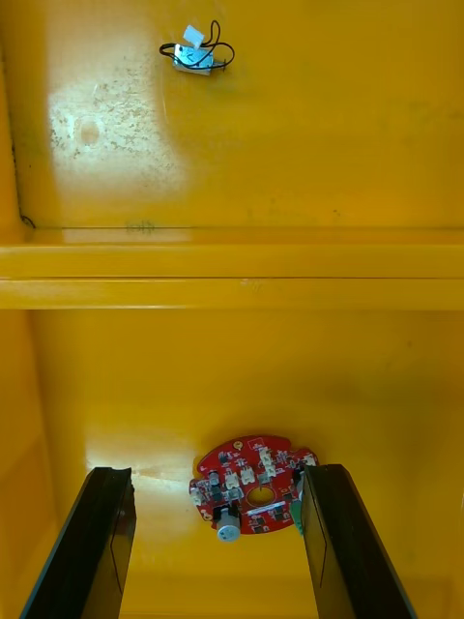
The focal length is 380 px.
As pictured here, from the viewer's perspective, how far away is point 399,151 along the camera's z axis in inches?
8.59

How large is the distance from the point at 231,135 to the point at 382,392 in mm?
190

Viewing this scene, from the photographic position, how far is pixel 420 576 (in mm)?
288

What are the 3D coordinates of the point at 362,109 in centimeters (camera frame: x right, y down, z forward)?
(7.9, -10.8, 21.4)

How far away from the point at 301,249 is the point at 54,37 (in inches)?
7.20

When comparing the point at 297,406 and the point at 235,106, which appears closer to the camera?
the point at 235,106

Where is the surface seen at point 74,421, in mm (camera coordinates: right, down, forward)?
(-103, 85, 264)

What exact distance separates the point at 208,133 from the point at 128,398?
177 mm

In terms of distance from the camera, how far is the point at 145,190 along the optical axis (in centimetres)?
22.7

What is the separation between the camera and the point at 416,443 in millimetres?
261

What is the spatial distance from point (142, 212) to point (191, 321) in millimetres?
74

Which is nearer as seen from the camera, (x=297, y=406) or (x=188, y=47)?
(x=188, y=47)

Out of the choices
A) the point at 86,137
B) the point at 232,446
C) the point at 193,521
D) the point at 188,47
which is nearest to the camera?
the point at 188,47

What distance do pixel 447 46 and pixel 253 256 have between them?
16.5 cm

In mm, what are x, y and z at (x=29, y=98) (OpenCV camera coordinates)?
(-112, -117, 217)

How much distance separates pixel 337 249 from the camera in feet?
0.554

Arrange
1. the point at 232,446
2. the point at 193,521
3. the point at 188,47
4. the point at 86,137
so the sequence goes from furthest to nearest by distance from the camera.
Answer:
1. the point at 193,521
2. the point at 232,446
3. the point at 86,137
4. the point at 188,47

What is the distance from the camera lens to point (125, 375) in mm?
255

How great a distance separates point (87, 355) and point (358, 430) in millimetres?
191

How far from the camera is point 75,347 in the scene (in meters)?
0.251

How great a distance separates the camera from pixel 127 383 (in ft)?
0.841

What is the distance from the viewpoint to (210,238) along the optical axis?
21.8 centimetres

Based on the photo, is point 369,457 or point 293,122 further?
point 369,457
